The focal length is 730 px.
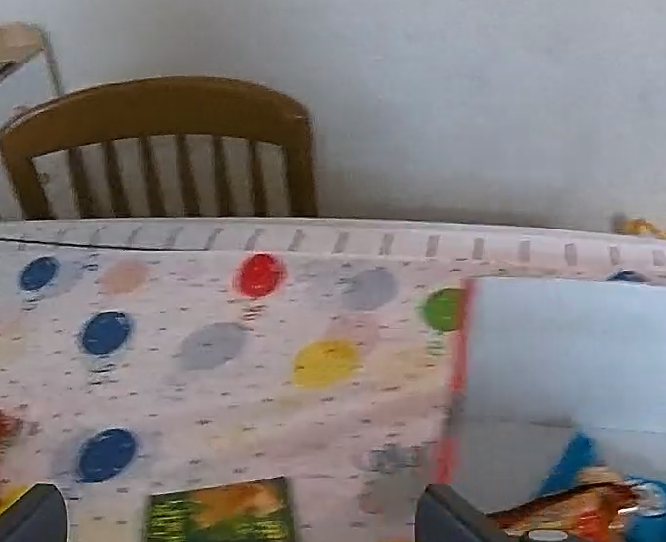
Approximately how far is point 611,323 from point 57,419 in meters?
0.361

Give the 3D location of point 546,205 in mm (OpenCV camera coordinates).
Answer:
(392, -122, 1299)

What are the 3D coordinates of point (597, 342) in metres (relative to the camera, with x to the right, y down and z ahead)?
(0.147, 0.037, 0.385)

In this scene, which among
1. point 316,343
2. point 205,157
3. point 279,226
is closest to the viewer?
point 316,343

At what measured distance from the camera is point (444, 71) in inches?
46.69

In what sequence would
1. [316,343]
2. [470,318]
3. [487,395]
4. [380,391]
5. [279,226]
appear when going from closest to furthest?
[470,318] < [487,395] < [380,391] < [316,343] < [279,226]

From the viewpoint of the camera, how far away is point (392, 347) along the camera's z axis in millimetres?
501

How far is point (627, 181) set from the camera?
4.067ft

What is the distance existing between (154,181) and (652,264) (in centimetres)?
68.3

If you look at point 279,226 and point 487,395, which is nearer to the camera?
point 487,395

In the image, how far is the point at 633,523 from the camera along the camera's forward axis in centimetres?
32.1

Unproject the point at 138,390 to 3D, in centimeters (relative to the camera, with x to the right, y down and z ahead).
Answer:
(-13.3, 8.2, 48.7)

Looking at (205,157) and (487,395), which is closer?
(487,395)

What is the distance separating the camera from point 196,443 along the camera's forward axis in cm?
44.1

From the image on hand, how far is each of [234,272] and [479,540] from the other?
497mm

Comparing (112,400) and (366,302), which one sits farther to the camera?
(366,302)

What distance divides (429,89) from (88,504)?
3.187 feet

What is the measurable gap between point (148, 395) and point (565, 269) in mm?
327

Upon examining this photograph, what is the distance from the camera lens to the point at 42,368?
51.6 centimetres

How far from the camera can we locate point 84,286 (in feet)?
1.949

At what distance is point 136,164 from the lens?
99.7 cm

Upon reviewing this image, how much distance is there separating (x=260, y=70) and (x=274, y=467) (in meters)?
0.938

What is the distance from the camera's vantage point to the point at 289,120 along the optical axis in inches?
33.49
